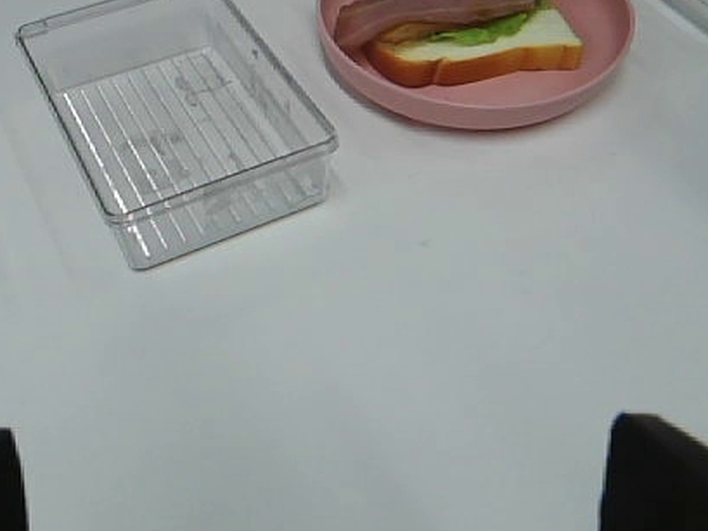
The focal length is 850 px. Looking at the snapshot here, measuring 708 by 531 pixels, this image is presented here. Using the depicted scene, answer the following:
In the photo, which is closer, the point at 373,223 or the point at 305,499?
the point at 305,499

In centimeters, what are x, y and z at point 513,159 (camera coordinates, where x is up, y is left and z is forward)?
(6.4, -9.7, 52.6)

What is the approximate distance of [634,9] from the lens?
0.576 metres

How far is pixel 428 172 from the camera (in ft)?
1.698

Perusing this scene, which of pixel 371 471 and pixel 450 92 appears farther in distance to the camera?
pixel 450 92

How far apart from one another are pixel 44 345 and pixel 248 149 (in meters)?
0.175

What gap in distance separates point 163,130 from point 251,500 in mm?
259

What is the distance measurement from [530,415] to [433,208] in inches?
5.55

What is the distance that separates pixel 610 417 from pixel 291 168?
0.673 feet

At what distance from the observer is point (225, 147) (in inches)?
20.75

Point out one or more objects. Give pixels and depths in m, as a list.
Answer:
- plate (476, 99): 0.554 m

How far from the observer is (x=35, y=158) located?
517mm

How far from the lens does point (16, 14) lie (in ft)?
2.017

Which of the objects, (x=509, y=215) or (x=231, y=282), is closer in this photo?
(x=231, y=282)

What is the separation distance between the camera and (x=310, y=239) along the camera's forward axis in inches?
18.88

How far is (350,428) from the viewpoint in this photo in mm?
403

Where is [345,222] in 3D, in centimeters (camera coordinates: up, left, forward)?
(2.5, 0.5, 48.9)

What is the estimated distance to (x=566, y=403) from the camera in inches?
16.33
